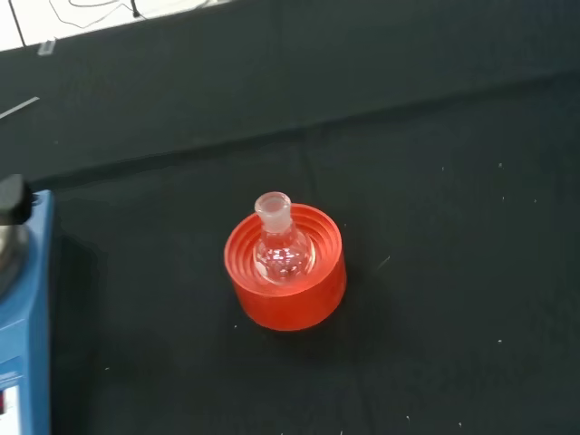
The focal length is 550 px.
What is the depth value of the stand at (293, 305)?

0.415 m

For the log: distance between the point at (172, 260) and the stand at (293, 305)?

0.148 m

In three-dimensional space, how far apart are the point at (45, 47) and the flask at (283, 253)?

0.606 m

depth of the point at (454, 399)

0.385 m

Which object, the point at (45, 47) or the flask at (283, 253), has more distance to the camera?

the point at (45, 47)

